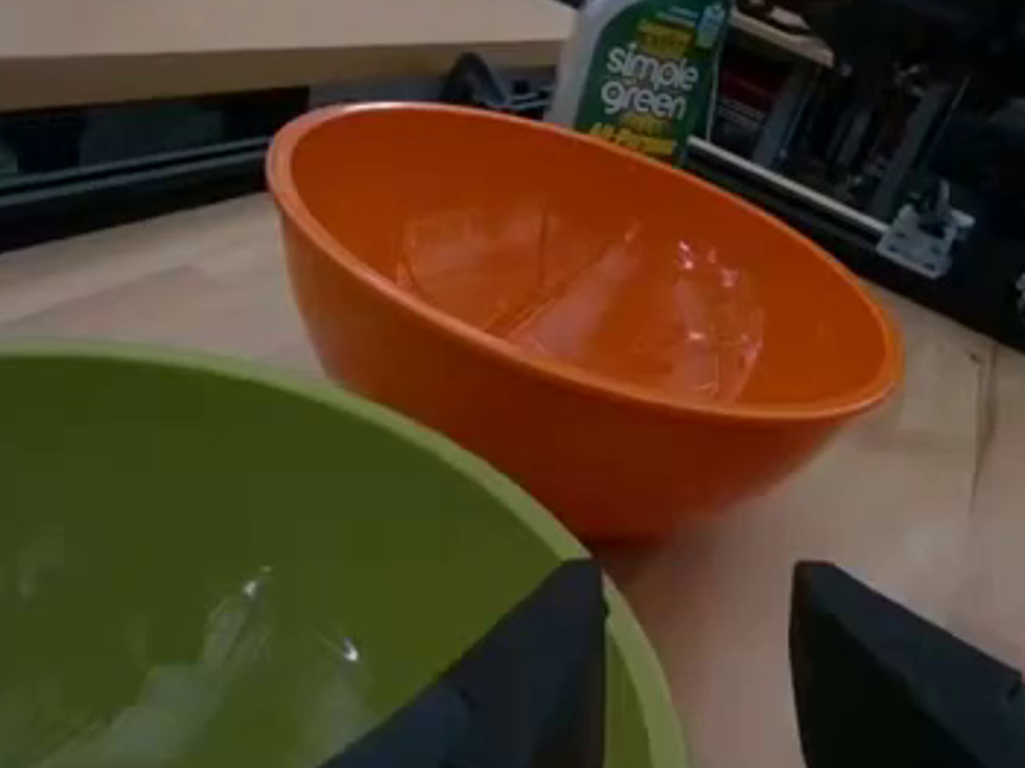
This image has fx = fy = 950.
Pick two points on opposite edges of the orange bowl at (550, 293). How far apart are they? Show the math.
Physical span ≈ 19.9 cm
Edges: (286, 129), (805, 457)
Span in the image = √((805 - 286)² + (457 - 129)²) = 614 px
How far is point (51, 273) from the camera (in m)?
0.368
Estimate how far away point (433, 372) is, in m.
0.256
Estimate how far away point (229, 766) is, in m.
0.210
